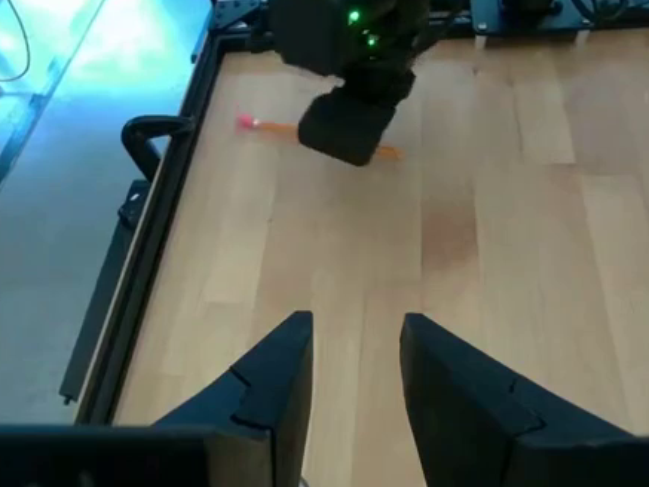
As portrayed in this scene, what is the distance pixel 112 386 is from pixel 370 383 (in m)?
0.207

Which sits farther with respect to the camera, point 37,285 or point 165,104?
point 165,104

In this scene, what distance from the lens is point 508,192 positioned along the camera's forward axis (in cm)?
44.3

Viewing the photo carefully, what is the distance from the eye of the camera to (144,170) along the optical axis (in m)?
0.546

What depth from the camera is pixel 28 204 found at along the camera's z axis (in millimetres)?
1765

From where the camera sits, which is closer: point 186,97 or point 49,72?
point 186,97

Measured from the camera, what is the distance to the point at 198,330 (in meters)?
0.410

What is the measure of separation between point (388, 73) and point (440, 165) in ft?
0.407

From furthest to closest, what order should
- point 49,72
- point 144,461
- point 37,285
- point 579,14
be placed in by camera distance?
point 49,72
point 37,285
point 579,14
point 144,461

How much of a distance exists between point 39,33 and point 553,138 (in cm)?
274.2

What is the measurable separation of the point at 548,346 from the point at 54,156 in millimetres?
2017

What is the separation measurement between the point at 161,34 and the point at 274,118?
6.727 feet

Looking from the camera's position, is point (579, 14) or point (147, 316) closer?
point (147, 316)

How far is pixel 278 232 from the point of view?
45.3 cm

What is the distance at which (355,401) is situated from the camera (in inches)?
14.20

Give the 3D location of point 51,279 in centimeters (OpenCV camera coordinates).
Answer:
(-90.3, 12.1, 155.9)

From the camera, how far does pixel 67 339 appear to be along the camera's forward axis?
4.672 ft

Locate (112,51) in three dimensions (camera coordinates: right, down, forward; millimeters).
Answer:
(-1001, -905, 2247)

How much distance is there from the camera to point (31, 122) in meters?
2.026

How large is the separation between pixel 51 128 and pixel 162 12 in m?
0.830

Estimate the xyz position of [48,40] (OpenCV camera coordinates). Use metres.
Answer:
(-1.375, -1.008, 2.362)

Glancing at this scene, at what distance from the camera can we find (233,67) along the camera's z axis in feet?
1.948

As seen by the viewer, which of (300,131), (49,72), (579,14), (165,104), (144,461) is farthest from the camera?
(49,72)
